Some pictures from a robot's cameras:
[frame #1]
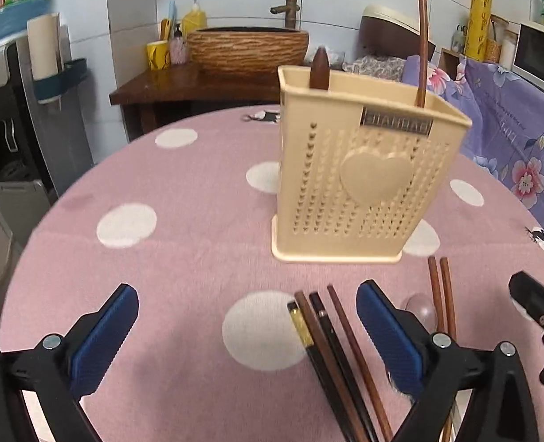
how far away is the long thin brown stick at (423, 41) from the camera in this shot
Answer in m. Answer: 0.177 m or so.
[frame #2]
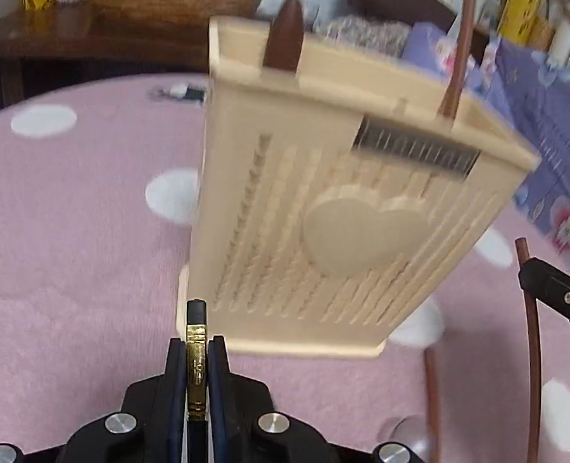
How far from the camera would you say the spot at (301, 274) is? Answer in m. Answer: Close to 0.174 m.
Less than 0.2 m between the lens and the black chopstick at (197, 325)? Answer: Yes
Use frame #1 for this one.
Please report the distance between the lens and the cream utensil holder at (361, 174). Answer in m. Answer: The depth is 0.179 m.
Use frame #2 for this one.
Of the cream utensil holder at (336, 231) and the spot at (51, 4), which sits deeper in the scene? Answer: The spot at (51, 4) sits farther back.
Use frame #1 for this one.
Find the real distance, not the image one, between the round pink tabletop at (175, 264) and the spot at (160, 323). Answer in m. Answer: Roughly 0.061 m.
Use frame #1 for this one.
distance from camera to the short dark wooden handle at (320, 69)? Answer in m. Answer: I'd estimate 0.178 m.
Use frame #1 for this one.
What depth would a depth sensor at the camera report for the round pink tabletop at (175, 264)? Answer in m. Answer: Maybe 0.234 m.
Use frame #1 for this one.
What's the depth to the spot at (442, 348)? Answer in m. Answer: Around 0.062 m.
